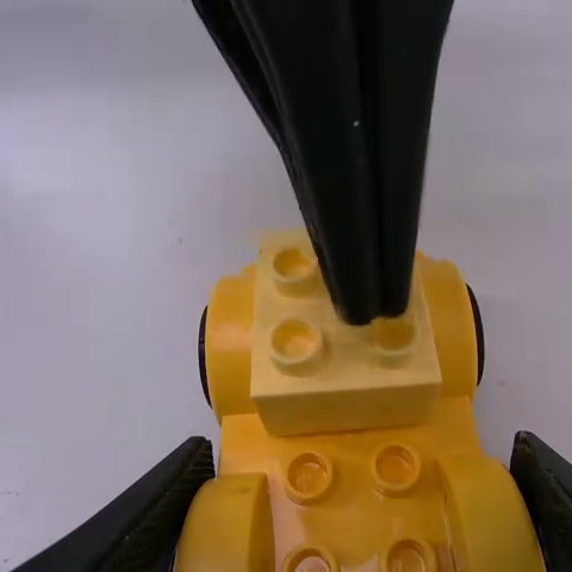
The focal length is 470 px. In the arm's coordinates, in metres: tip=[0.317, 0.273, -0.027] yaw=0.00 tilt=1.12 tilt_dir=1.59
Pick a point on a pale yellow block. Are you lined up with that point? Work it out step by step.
Pale yellow block: at (346, 404)
Where the gripper would land if lowered vertically: (361, 462)
Offset right in the image ≈ -0.002 m
Offset up in the image ≈ 0.004 m
Image right, in the arm's axes = (cos(yaw), sin(yaw)) = (cos(0.00), sin(0.00)) = (1.000, 0.000)
Image up, in the arm's axes = (-sin(yaw), cos(yaw)) = (0.000, 1.000)
Move = offset right × image right + offset up × image up = -0.002 × (1.000, 0.000) + 0.004 × (0.000, 1.000) = (-0.002, 0.004) m
Target = tip + move = (0.317, 0.273) + (-0.002, 0.004) = (0.315, 0.277) m
Distance to move = √((-0.002)² + 0.004²) = 0.004 m
Lined up (within 0.02 m)? 0.004 < 0.02, so yes
